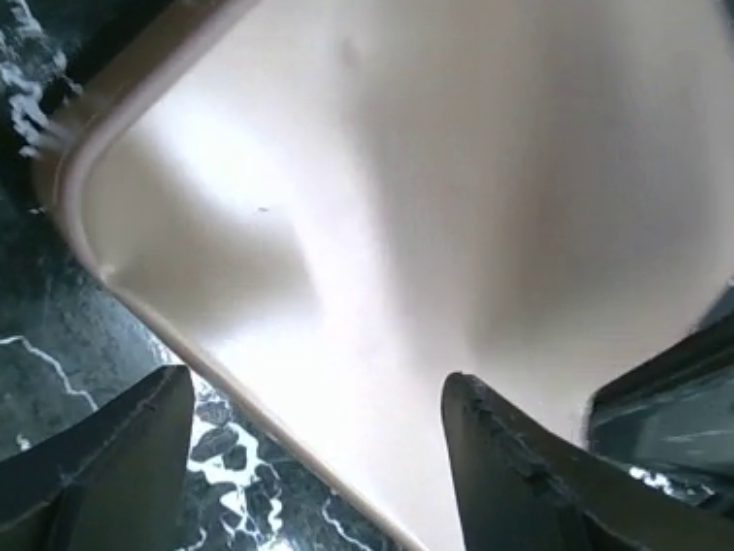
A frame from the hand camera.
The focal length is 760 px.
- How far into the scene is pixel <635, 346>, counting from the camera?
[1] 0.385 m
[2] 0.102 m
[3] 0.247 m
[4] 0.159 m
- 3
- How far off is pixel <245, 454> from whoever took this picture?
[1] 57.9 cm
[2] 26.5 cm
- 2
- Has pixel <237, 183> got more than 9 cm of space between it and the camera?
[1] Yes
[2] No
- 1
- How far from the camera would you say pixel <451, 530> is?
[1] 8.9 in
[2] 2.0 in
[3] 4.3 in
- 1
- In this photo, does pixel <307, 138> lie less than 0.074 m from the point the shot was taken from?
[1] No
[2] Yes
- 1
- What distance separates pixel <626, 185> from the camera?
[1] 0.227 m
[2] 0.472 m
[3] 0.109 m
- 1
